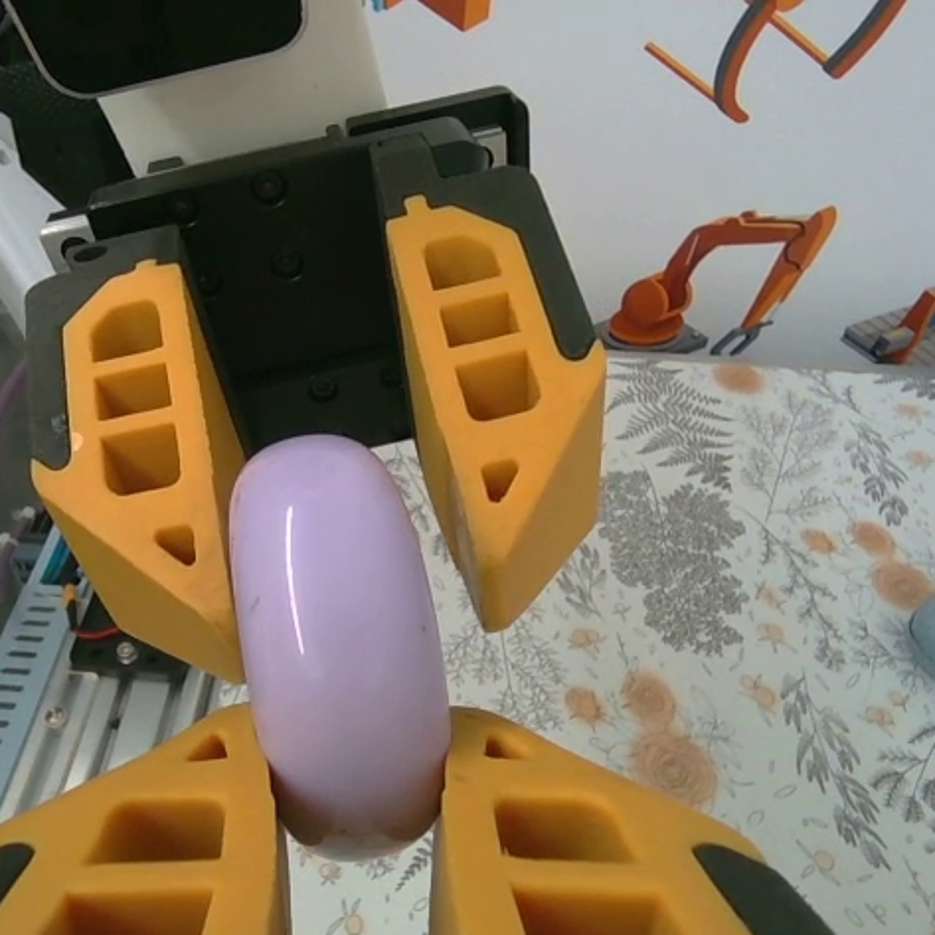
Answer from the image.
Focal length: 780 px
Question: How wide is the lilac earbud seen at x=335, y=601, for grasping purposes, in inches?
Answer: 0.7 inches

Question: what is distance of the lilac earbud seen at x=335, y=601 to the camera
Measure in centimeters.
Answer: 7.3 centimeters

